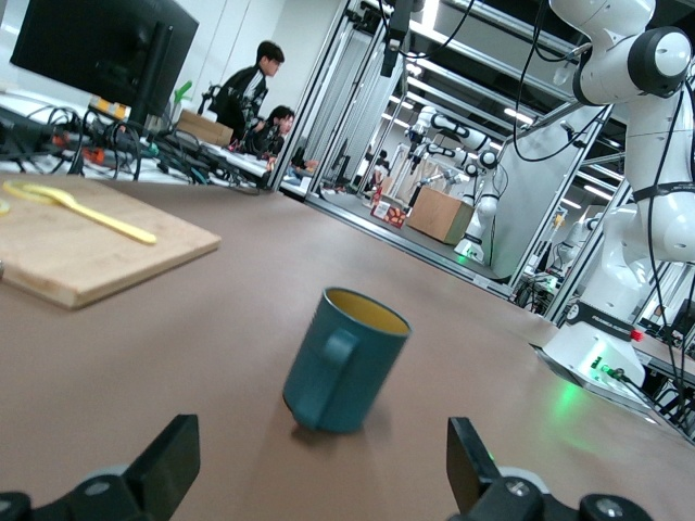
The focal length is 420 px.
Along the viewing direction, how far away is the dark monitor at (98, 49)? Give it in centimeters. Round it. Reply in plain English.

Along the camera's viewing axis, the dark monitor at (98, 49) is 95 centimeters out.

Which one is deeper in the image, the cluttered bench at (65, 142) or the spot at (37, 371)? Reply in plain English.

Of the spot at (37, 371) and the cluttered bench at (65, 142), the more remote from the camera is the cluttered bench at (65, 142).

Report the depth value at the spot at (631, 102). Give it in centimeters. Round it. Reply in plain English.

Measured from the camera, the spot at (631, 102) is 86 centimeters away.

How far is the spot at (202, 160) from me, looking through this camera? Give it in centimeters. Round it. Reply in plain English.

The z-distance from the camera to the spot at (202, 160) is 133 centimeters.

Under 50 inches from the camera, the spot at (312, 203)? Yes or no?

no

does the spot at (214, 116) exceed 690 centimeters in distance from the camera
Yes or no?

no

